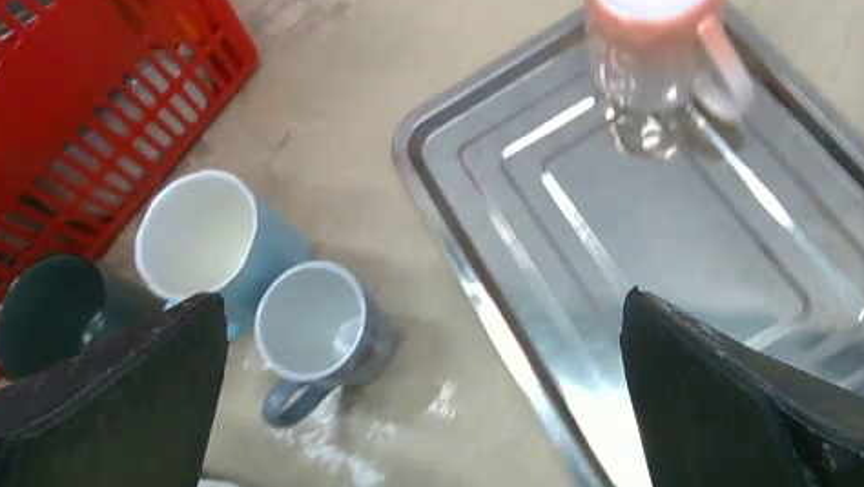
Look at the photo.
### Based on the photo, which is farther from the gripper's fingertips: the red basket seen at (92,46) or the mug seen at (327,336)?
red basket

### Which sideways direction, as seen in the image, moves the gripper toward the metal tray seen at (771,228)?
right

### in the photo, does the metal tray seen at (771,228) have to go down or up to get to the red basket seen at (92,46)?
up

